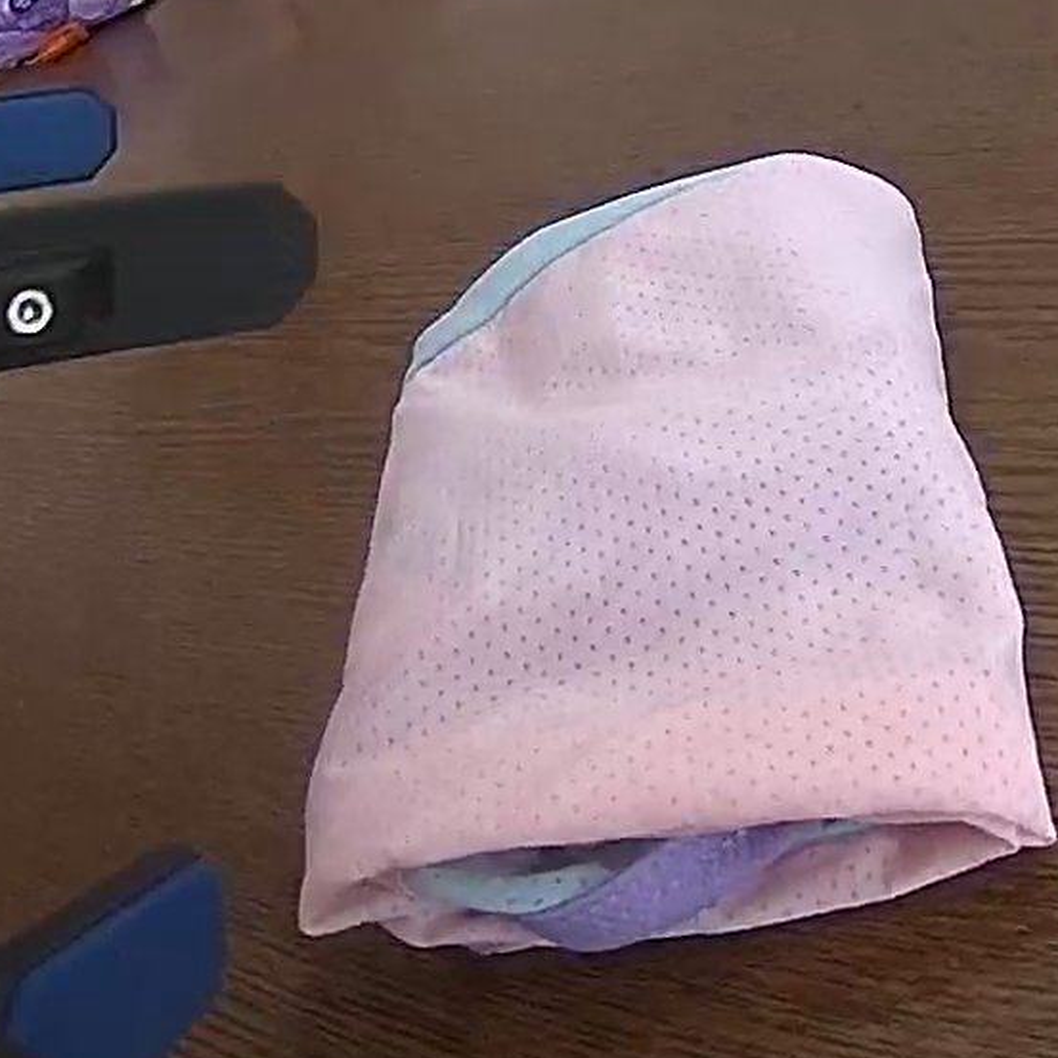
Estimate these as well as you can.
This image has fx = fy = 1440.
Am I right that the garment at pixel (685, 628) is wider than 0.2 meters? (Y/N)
N
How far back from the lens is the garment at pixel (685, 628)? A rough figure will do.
19 centimeters
